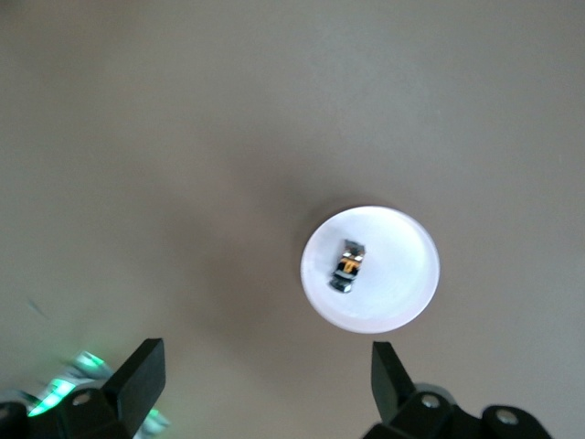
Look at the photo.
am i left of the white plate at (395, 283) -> yes
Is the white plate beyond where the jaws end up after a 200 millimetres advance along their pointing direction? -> yes
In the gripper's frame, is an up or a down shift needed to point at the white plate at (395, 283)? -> down
